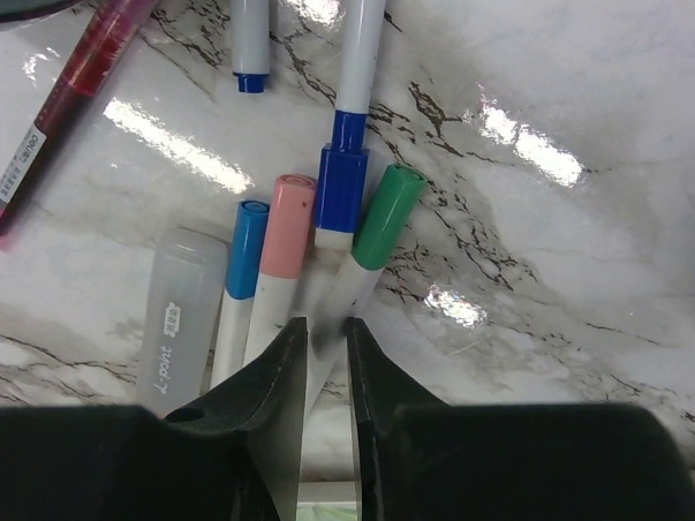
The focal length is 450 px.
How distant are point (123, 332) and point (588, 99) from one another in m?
0.17

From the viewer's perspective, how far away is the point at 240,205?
0.14m

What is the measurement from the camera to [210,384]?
16.4 cm

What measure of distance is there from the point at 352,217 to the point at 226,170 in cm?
4.3

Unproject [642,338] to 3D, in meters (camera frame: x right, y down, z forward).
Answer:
(0.099, 0.026, 0.150)

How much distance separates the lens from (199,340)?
15.2 cm

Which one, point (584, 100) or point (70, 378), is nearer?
point (584, 100)

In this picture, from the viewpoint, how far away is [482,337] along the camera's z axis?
15.6cm

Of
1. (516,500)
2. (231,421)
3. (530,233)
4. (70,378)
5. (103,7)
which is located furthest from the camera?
(70,378)

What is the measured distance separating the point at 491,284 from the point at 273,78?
92 millimetres

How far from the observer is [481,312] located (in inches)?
5.99

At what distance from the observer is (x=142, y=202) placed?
148mm

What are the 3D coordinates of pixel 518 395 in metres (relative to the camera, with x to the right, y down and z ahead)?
(0.063, 0.050, 0.165)

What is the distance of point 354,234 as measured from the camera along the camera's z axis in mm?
138

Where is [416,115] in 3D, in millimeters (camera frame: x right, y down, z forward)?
(19, -41, 128)

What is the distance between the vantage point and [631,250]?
0.451 feet

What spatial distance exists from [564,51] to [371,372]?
0.10 meters

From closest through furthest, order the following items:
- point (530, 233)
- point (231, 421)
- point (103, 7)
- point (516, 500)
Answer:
point (516, 500)
point (231, 421)
point (103, 7)
point (530, 233)

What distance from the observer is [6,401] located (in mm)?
197

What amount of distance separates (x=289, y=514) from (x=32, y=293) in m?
0.14

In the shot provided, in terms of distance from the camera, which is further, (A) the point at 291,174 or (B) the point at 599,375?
(B) the point at 599,375

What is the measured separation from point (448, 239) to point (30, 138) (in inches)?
5.11
